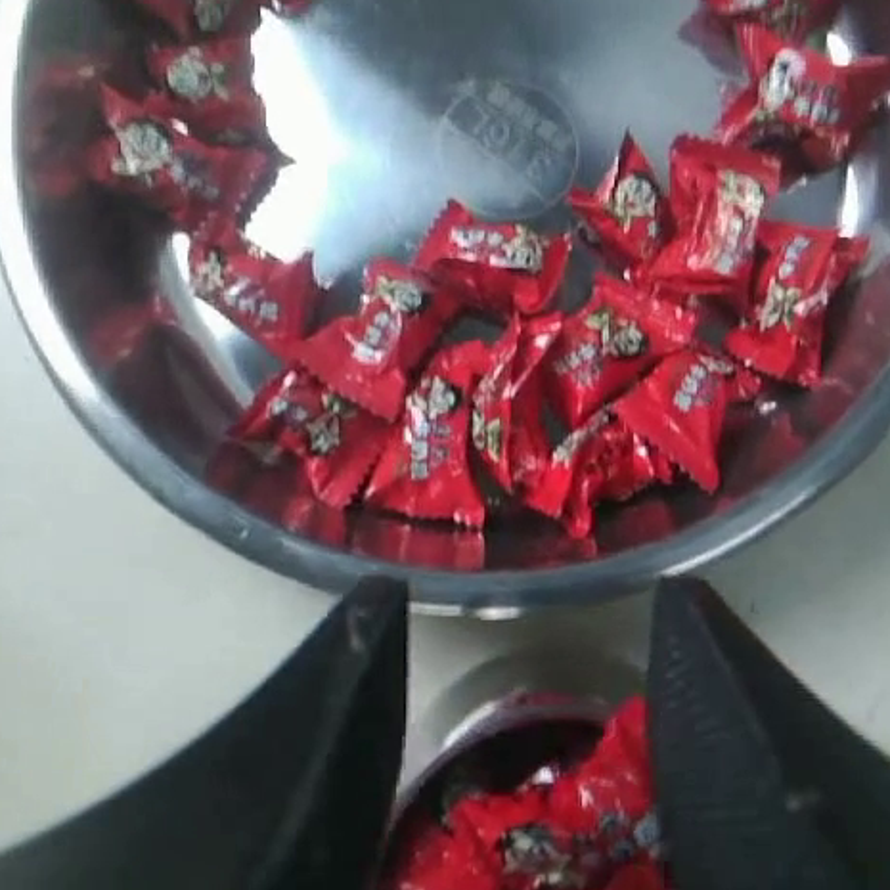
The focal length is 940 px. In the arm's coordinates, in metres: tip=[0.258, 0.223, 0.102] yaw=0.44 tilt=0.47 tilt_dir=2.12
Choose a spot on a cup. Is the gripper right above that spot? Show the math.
Cup: at (487, 741)
Spot straight below the gripper: (547, 585)
Gap right in the picture ≈ -0.008 m
Gap up in the picture ≈ -0.022 m
Picture right, in the arm's axes = (cos(yaw), sin(yaw)) = (cos(0.44), sin(0.44)) = (0.905, 0.426)
Picture up, in the arm's axes = (-sin(yaw), cos(yaw)) = (-0.426, 0.905)
Move = gap right × picture right + gap up × picture up = -0.008 × (0.905, 0.426) + (-0.022) × (-0.426, 0.905) = (0.002, -0.023) m
Goal = tip + move = (0.258, 0.223) + (0.002, -0.023) = (0.260, 0.200) m
Distance to move = √(0.002² + (-0.023)²) = 0.023 m
Lined up (within 0.02 m)? 0.023 ≥ 0.02, so no
